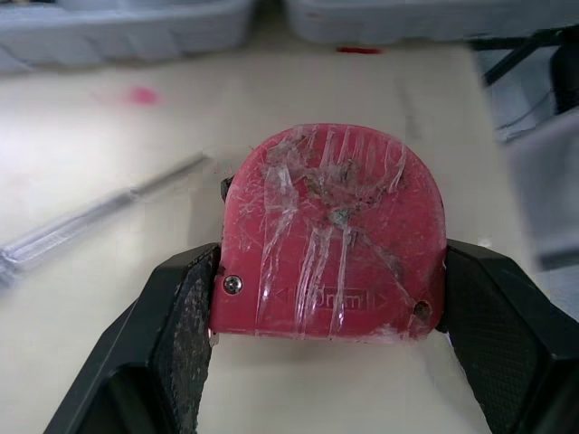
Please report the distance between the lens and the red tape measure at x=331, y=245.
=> 0.09 m.
